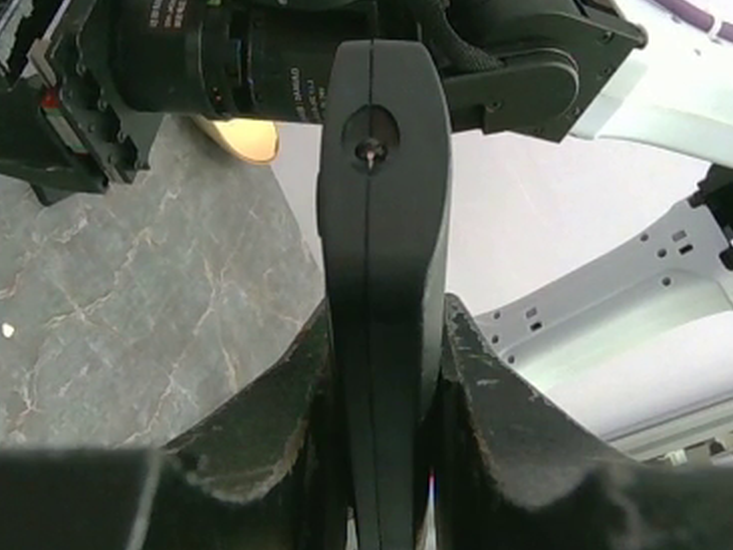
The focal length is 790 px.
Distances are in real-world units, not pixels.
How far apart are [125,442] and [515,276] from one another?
53.6 centimetres

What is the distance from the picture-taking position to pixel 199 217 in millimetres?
600

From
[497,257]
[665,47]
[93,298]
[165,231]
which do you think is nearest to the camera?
[665,47]

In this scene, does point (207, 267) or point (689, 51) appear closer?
point (689, 51)

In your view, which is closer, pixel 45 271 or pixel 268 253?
pixel 45 271

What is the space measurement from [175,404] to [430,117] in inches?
16.72

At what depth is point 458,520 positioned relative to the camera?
0.079 metres

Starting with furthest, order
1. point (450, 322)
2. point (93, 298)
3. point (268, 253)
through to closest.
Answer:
point (268, 253)
point (93, 298)
point (450, 322)

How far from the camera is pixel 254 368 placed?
595mm

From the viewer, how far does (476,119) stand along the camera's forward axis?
297 mm

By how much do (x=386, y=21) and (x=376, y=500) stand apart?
0.706 ft

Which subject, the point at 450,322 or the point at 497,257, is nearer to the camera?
the point at 450,322

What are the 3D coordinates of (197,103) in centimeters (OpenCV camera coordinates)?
(-6.6, -6.8, 30.9)

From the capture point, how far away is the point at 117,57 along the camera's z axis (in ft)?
0.998

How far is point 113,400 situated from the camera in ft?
1.384

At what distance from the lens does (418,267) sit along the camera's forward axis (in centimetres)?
7.5

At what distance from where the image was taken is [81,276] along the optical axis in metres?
0.433

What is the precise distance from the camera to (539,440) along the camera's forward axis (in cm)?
8.4

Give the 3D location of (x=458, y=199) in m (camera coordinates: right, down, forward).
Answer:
(0.099, -0.081, 0.840)

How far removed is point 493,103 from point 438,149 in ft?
0.722

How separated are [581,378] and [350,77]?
856 mm

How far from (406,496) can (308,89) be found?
21.6cm

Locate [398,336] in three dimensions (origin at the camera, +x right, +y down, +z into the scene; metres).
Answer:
(0.003, 0.006, 0.081)
